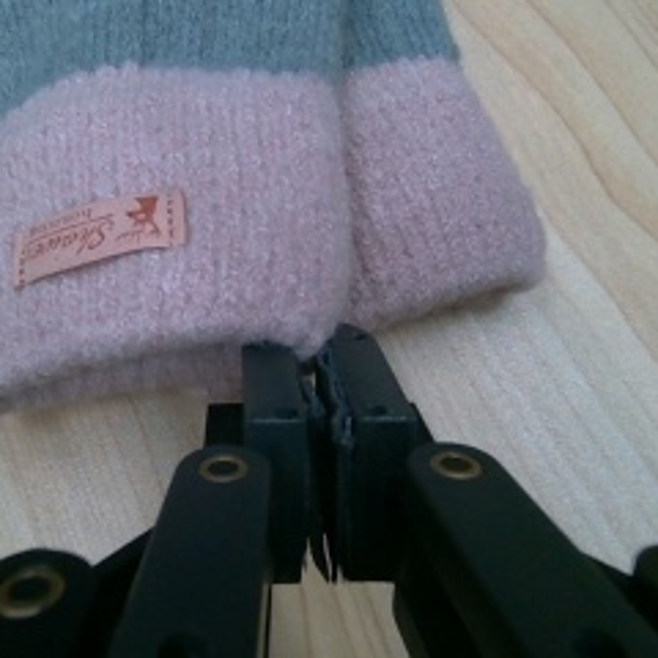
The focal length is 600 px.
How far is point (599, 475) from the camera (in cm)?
12.1
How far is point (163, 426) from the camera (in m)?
0.119
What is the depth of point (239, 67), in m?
0.098
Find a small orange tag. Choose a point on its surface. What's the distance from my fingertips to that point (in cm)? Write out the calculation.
Where the fingertips would meet: pixel (301, 363), depth: about 11.2 cm
Small orange tag: pixel (124, 226), depth: about 8.8 cm
Forward = object depth - fingertip depth = 8.8 - 11.2 = -2.4 cm
Right of the fingertips: about -2.8 cm
Down from the fingertips: about -2.2 cm
Total distance = sqrt(forward^2 + right^2 + down^2) = sqrt((-2.4)^2 + (-2.8)^2 + (-2.2)^2) = 4.3 cm
